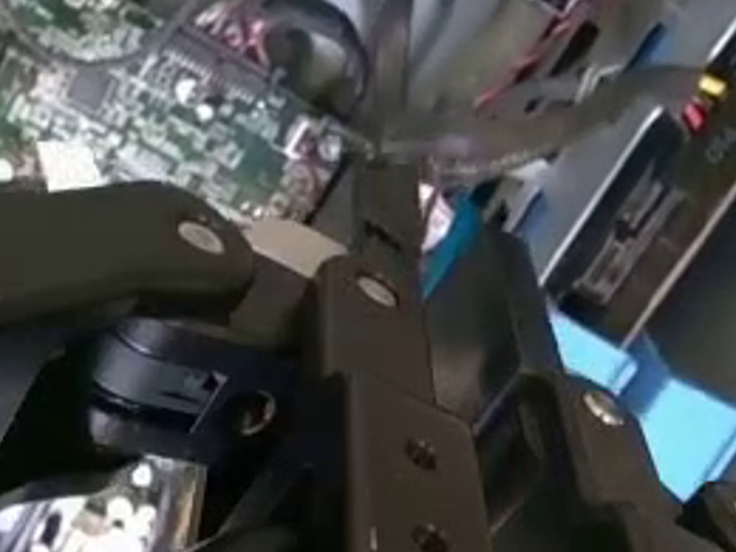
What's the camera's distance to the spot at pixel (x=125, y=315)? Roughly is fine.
Approx. 98 mm

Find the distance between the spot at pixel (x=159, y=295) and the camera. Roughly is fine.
Approx. 100 mm

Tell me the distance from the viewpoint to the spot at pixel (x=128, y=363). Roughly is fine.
Approx. 102 mm

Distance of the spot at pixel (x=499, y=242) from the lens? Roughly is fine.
Approx. 151 mm

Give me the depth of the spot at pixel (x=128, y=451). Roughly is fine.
Approx. 105 mm

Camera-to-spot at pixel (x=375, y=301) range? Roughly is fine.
Approx. 115 mm

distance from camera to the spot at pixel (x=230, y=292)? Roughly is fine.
Approx. 105 mm

